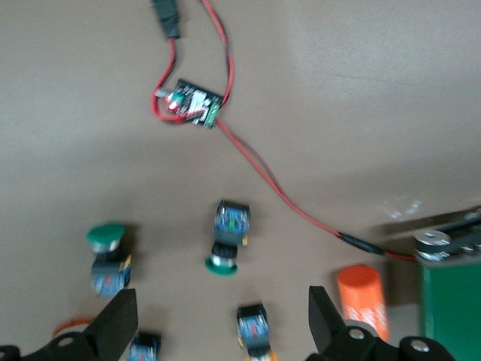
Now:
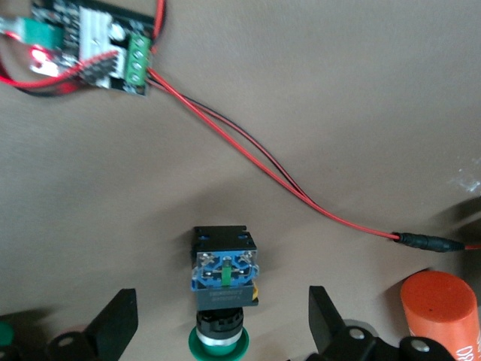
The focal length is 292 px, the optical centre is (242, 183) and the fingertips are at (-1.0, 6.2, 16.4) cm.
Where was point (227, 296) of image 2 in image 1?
[230, 237]
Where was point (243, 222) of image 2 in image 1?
[247, 203]
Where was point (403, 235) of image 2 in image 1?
[344, 234]
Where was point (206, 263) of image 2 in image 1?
[222, 216]
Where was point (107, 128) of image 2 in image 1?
[191, 142]
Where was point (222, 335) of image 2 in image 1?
[223, 258]
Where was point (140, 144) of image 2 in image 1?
[204, 151]
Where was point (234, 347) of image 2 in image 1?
[228, 269]
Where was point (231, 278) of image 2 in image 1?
[234, 228]
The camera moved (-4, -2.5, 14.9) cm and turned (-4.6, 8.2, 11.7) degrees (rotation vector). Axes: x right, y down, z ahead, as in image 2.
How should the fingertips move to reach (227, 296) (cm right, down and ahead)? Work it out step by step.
Same point in image 1: (230, 237)
Lens distortion: small
Without the rotation = (230, 237) rotated by (4.6, -8.2, -11.7) degrees = (197, 219)
Disparity in y = 219 - 296 = -77 px
Pixels from centre = 219 - 183 = 36 px
Depth = (focal length * move down - pixels from centre * move ahead) / disparity = (292 * (-2.5) - 36 * 14.9) / (-77) = (-730 - 536.4) / (-77) = -1266.4 / (-77) = 16.4 cm
Right of the camera = (x - centre x) * depth / focal length = (227 - 242) * 16.4 / 292 = -0.8 cm
Down from the camera = (y - centre y) * depth / focal length = (296 - 183) * 16.4 / 292 = 6.3 cm
From the fingertips = (right, down, depth) - fingertips = (-0.8, 6.3, 16.4) - (-1.0, 6.2, 16.4) = (0.2, 0.1, 0.0) cm
Between the fingers? yes
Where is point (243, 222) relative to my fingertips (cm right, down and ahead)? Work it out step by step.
Same point in image 1: (247, 203)
Lens distortion: small
Without the rotation = (247, 203) rotated by (4.6, -8.2, -11.7) degrees = (207, 183)
Disparity in y = 183 - 222 = -39 px
Pixels from centre = 183 - 183 = 0 px
Depth = (focal length * move down - pixels from centre * move ahead) / disparity = (292 * (-2.5) - 0 * 14.9) / (-39) = (-730 - 0) / (-39) = -730 / (-39) = 18.7 cm
Right of the camera = (x - centre x) * depth / focal length = (243 - 242) * 18.7 / 292 = 0.1 cm
Down from the camera = (y - centre y) * depth / focal length = (222 - 183) * 18.7 / 292 = 2.5 cm
From the fingertips = (right, down, depth) - fingertips = (0.1, 2.5, 18.7) - (-1.0, 6.2, 16.4) = (1.1, -3.7, 2.3) cm
Between the fingers? no
